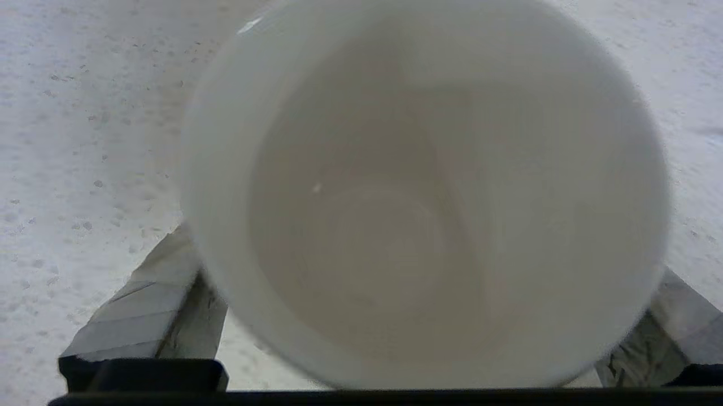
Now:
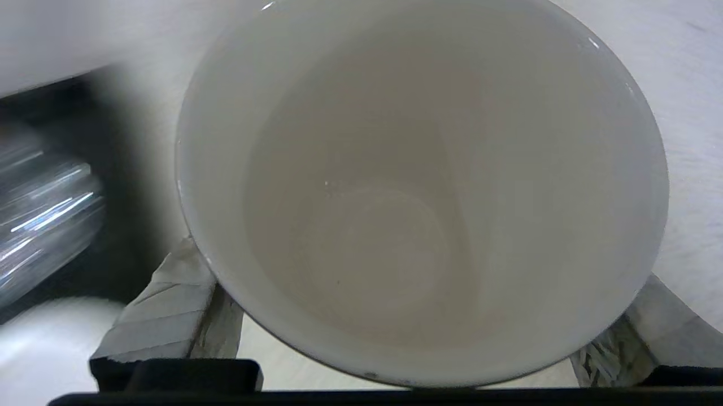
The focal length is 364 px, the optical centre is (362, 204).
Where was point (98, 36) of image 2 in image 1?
out of view
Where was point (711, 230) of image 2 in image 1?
[682, 222]
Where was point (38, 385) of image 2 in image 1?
out of view
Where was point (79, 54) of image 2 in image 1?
out of view
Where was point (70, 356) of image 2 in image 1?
out of view
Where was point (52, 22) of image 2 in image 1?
out of view
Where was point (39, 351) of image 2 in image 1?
out of view
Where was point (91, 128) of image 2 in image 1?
out of view
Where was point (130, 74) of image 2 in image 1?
out of view
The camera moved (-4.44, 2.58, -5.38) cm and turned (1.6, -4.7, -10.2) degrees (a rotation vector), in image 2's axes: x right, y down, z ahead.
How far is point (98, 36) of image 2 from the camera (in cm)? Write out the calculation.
In image 1: out of view, so can't triangulate
Depth ~ 21.6 cm
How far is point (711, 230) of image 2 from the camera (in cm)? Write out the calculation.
In image 1: (682, 222)
Lens distortion: too large to triangulate
Depth ~ 21.0 cm
